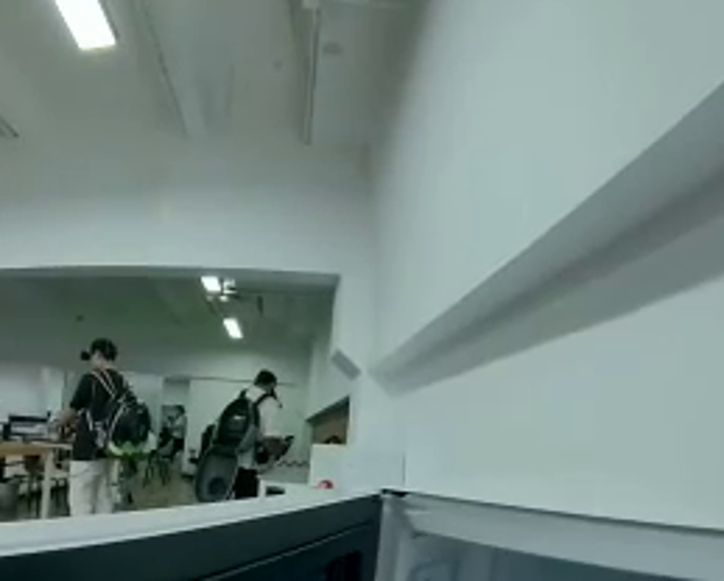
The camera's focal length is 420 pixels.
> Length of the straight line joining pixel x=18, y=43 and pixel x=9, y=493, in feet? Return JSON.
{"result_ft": 12.9}
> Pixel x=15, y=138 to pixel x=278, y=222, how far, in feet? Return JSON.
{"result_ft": 7.6}
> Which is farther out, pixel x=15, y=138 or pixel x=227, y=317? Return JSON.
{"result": "pixel x=227, y=317"}
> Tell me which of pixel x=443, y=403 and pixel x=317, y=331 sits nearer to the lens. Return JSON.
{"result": "pixel x=443, y=403"}
